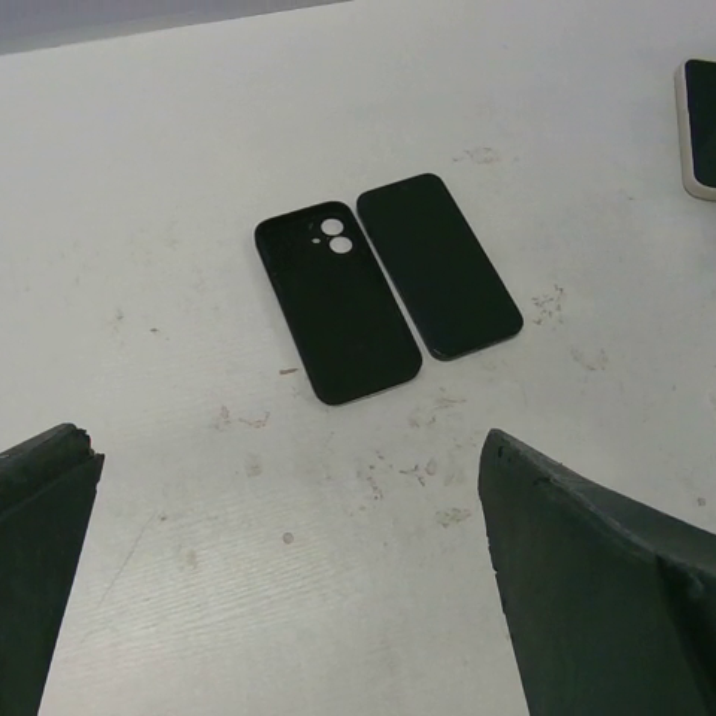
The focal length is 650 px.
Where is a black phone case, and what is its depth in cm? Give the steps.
Position in the image: (348, 328)
Edges: (287, 320), (385, 281)
Span in the image = sqrt((385 - 287)^2 + (320 - 281)^2) = 105 px
Actual span: about 7.7 cm
Distance from the camera = focal length * actual span / span in the image = 650 * 7.7 / 105 = 47.7 cm
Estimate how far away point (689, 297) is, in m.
0.466
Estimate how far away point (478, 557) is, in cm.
38.5
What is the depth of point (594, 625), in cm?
8.7
